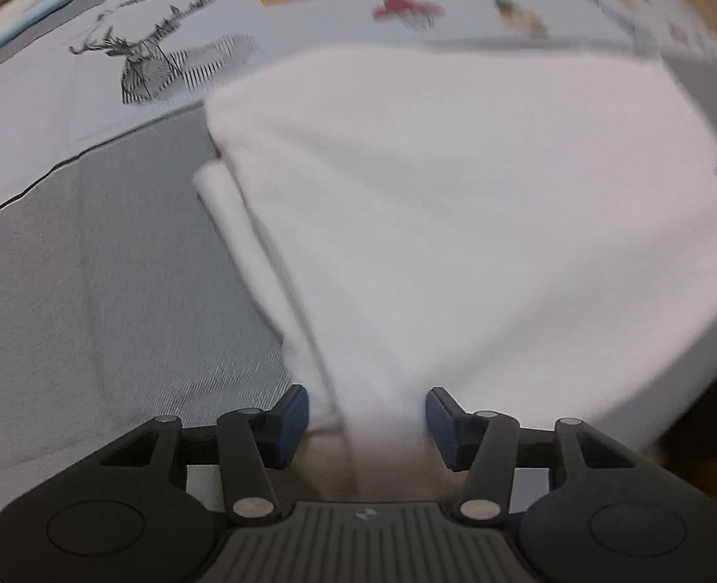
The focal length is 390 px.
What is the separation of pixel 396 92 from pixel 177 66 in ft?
0.601

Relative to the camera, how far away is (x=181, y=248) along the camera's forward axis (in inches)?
7.85

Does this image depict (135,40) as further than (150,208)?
Yes

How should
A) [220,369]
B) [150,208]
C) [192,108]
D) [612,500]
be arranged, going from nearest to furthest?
[612,500] < [220,369] < [150,208] < [192,108]

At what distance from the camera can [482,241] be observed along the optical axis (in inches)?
7.46

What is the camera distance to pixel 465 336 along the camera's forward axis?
6.72 inches

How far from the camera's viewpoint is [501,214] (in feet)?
0.643

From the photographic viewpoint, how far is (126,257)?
196 mm

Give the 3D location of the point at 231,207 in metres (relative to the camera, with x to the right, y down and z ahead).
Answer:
(-0.069, -0.046, 0.200)

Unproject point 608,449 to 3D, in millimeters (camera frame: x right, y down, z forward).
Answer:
(59, 37, 71)

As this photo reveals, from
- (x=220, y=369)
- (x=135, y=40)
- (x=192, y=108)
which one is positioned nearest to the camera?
(x=220, y=369)

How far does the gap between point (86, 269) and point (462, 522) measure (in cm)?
23.4

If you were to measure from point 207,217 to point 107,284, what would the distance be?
72 millimetres

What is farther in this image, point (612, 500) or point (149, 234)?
point (149, 234)

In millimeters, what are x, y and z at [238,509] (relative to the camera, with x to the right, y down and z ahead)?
(-21, 38, 57)

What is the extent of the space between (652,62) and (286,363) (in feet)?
1.761

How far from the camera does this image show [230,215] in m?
0.200

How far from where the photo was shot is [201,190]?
21.1cm

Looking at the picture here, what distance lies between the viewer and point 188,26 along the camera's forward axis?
0.905 feet

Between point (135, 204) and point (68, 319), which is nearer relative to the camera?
point (68, 319)

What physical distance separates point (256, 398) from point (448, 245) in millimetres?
120

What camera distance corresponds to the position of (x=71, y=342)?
6.97 inches
